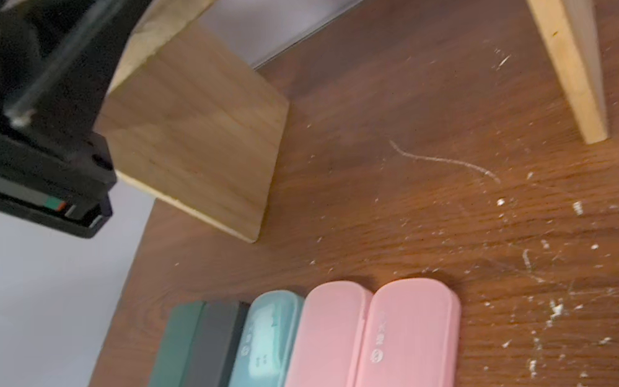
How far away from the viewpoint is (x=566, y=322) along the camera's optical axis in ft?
0.73

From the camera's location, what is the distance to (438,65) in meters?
0.43

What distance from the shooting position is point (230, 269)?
55.0cm

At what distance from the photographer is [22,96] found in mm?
167

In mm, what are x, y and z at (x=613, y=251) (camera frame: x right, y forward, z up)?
(186, 220, -32)

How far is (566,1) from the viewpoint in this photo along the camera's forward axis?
0.20 metres

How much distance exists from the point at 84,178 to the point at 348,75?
0.42 meters

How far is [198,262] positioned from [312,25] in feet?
1.22

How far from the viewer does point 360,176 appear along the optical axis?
441 millimetres

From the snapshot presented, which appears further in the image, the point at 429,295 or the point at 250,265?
the point at 250,265

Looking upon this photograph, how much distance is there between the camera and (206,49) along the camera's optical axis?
549mm

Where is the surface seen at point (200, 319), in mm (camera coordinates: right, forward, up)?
(-120, 500, -137)

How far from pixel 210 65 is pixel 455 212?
1.153ft

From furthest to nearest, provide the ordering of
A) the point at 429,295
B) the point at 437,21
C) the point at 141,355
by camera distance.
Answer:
the point at 141,355 > the point at 437,21 > the point at 429,295

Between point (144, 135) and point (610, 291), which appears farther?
point (144, 135)

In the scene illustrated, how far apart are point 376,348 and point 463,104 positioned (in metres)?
0.22

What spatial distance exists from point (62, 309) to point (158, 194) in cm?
40.4

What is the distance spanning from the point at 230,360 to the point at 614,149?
382mm

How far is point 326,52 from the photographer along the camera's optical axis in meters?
0.62

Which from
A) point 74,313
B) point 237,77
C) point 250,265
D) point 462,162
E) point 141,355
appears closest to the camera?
point 462,162

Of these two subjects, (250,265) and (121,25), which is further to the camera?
(250,265)

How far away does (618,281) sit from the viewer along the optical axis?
21.0cm

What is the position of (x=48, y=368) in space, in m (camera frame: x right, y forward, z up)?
(-0.395, 0.720, -0.260)
